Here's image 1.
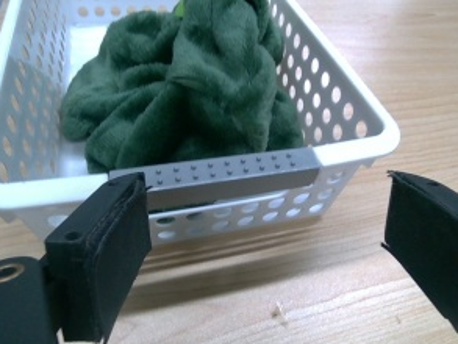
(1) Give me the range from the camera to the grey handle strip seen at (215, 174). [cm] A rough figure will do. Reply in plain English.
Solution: 13 centimeters from the camera.
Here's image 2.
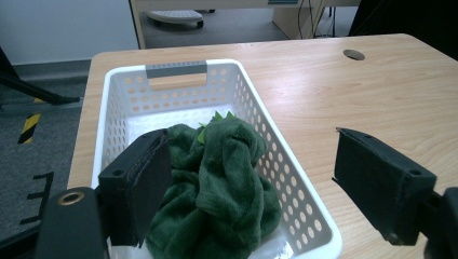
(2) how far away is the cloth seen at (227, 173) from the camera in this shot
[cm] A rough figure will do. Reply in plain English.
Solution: That's 19 centimeters.
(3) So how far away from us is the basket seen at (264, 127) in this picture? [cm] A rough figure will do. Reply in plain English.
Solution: About 26 centimeters from the camera.
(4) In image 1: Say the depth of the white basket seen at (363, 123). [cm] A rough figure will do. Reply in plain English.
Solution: 17 centimeters.
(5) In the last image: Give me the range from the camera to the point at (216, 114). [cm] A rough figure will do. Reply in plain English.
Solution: About 29 centimeters from the camera.
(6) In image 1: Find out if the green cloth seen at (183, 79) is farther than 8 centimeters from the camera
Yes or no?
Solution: Yes
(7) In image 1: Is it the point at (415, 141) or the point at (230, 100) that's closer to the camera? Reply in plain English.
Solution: The point at (230, 100) is the nearer one.
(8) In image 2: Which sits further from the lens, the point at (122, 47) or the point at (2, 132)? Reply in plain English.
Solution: The point at (122, 47) is the farther one.
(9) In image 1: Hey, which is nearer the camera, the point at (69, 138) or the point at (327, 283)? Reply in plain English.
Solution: Going with the point at (327, 283).
